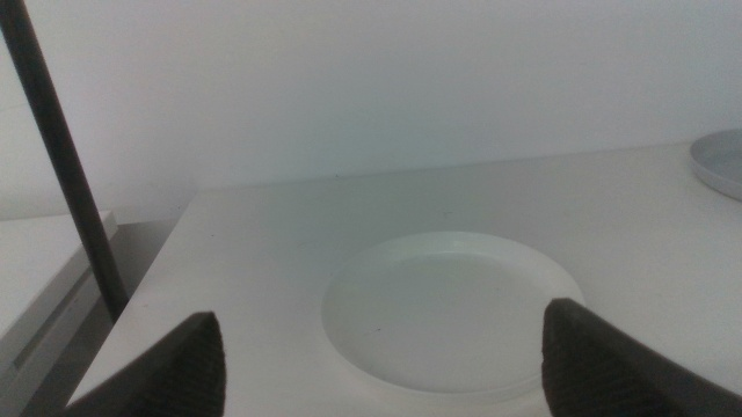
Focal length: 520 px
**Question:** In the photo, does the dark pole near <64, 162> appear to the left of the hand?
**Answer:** Yes

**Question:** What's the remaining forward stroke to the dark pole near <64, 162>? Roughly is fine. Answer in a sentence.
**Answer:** It's 29 cm.

